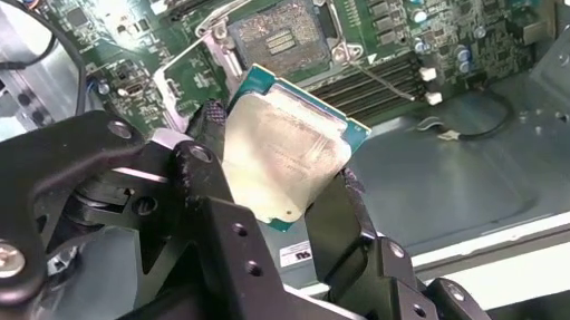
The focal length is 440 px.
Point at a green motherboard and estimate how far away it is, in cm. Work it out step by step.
Position in the image: (348, 8)
Opposite edges: (61, 26), (528, 26)
Size in the image = 528 − 61 = 467 px
Actual size ≈ 31.2 cm
Depth = focal length × actual size / size in the image = 440 × 31.2 / 467 = 29.4 cm
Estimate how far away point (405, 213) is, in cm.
26.6
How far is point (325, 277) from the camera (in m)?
0.132
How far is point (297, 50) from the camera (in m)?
0.310
